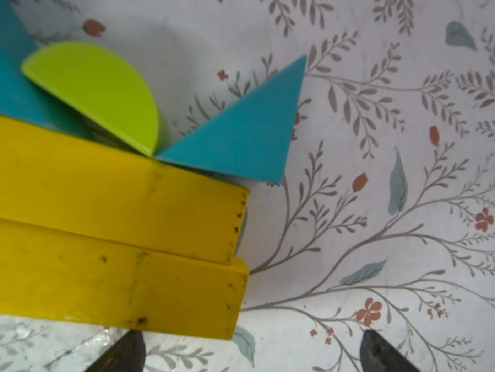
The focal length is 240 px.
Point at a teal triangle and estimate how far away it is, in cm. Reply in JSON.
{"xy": [240, 144], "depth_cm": 7.6}
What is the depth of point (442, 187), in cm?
13.5
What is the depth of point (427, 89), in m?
0.124
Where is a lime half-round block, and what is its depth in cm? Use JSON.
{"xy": [77, 70], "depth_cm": 6.3}
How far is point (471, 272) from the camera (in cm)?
15.0
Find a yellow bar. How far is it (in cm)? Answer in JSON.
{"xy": [32, 175], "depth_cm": 7.6}
